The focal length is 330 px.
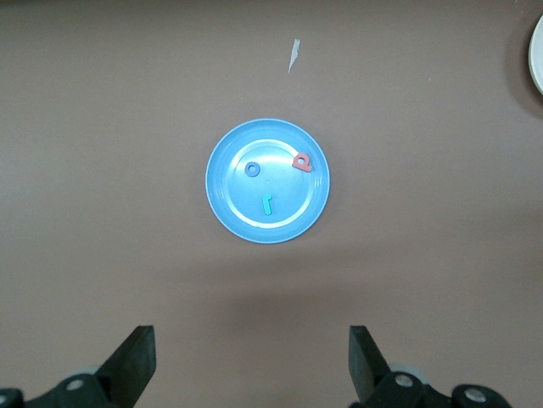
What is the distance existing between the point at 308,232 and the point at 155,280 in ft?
0.890

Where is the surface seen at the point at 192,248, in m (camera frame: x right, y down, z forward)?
(-0.138, 0.069, 0.553)

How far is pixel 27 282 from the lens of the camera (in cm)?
56.1

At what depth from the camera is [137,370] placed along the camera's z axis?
13.0 cm

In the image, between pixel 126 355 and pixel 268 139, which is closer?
pixel 126 355

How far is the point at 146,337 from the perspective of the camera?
0.456 feet

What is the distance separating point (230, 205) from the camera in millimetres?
538

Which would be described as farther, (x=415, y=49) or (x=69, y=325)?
(x=69, y=325)

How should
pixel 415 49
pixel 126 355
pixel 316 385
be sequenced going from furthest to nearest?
pixel 316 385, pixel 415 49, pixel 126 355

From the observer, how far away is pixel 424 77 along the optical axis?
0.530 meters

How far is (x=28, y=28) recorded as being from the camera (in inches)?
21.14

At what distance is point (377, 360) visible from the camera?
0.117m

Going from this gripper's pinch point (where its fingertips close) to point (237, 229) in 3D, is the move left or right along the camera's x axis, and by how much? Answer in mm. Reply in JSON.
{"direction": "left", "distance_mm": 48}

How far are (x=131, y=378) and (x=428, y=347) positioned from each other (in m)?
0.561

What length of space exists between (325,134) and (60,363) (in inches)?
23.67

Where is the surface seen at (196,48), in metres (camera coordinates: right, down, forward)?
(-0.127, -0.261, 0.534)

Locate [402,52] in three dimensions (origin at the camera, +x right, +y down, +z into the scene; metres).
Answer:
(0.208, -0.252, 0.529)

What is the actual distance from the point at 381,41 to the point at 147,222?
48.6 centimetres

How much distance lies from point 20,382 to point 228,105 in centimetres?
60.0

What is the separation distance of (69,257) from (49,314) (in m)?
0.109

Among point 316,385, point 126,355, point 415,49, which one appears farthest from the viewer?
point 316,385

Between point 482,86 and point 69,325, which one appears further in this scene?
point 69,325

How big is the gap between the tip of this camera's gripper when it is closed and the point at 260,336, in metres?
0.425

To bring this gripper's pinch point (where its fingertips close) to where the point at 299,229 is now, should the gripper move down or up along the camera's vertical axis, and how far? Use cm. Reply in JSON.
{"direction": "up", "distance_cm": 2.7}

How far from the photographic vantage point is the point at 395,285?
1.806 feet

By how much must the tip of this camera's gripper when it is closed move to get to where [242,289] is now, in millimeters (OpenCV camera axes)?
(-44, 75, 391)

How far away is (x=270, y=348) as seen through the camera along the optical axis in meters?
0.561
